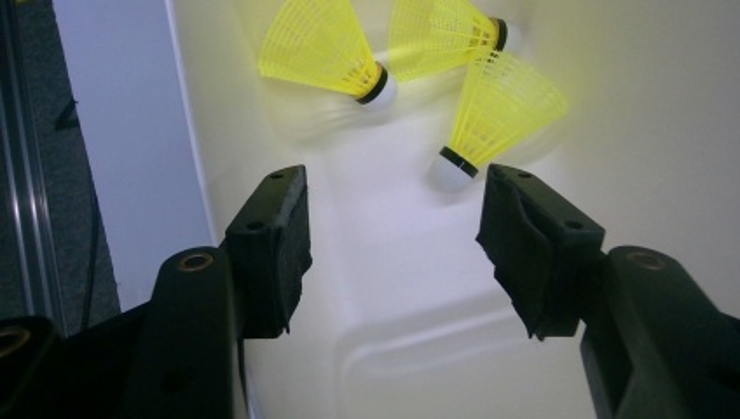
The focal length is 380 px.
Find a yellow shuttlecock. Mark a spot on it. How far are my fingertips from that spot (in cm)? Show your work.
Where the fingertips would meet: pixel (386, 193), depth ≈ 10.8 cm
Yellow shuttlecock: pixel (440, 28), depth ≈ 20.1 cm
Forward = object depth - fingertip depth = 20.1 - 10.8 = 9.3 cm
Right of the fingertips ≈ 3.3 cm
Down from the fingertips ≈ -9.2 cm
Distance = sqrt(forward^2 + right^2 + down^2) = sqrt(9.3^2 + 3.3^2 + (-9.2)^2) = 13.5 cm
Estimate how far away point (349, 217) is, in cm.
24.5
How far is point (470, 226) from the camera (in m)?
0.25
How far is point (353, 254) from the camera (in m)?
0.24
